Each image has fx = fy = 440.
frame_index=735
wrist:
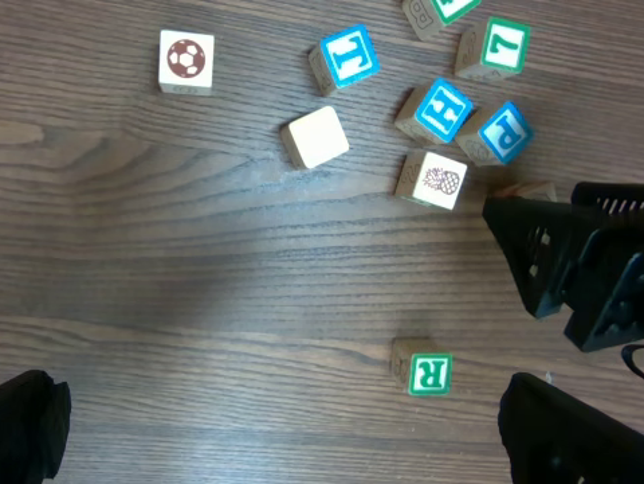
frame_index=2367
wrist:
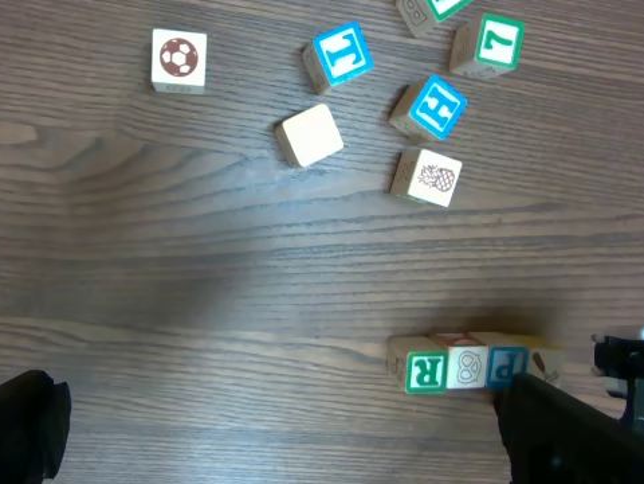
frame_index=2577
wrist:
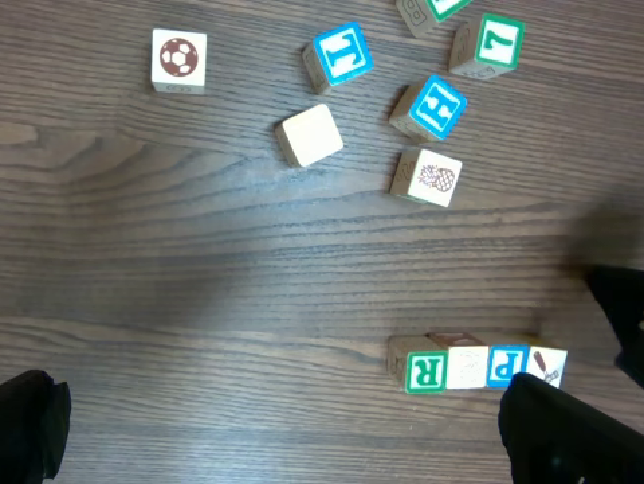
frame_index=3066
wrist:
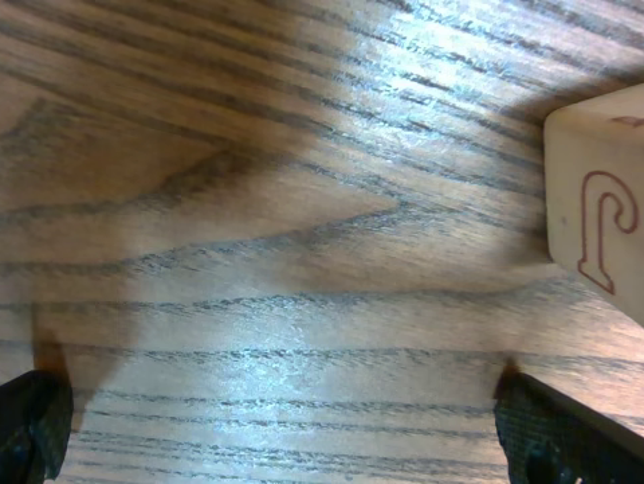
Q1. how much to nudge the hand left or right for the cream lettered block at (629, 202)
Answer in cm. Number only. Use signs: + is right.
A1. 4.8

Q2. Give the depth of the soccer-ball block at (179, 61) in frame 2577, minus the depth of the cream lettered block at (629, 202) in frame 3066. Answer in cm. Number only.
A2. 19.2

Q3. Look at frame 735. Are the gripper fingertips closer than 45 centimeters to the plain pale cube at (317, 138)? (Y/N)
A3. Y

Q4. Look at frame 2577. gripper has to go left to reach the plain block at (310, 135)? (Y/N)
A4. N

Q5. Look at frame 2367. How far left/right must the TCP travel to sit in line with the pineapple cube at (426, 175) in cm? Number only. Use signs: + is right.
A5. 10.2

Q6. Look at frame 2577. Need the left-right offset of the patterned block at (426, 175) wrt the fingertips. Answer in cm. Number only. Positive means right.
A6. 10.2

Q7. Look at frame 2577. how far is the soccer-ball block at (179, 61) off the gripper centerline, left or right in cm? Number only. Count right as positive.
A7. -5.1

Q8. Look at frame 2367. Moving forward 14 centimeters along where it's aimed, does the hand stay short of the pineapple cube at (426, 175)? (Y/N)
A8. Y

